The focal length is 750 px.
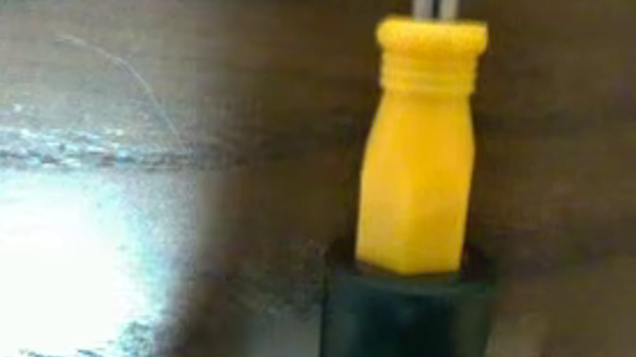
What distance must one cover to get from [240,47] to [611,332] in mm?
56

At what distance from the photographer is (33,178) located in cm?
8.6

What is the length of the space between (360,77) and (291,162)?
1.2 centimetres

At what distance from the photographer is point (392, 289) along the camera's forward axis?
0.074 m

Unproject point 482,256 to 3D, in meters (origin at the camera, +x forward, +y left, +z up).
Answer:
(0.086, -0.019, -0.009)

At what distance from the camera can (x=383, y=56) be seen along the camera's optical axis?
3.04 inches

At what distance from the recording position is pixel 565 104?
82mm

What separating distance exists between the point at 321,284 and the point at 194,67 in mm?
29

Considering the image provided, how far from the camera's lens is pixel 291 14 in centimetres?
8.0

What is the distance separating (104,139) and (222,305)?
0.024 m

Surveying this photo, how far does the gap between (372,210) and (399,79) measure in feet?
0.045

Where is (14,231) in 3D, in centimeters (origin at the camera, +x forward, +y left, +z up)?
(8.8, 3.6, -0.6)

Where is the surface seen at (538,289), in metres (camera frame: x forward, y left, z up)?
(0.088, -0.026, -0.013)

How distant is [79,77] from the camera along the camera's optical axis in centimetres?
8.3

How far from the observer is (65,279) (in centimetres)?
9.0

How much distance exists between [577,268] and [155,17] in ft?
0.183

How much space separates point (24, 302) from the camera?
0.299ft

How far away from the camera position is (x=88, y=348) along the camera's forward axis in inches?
3.65
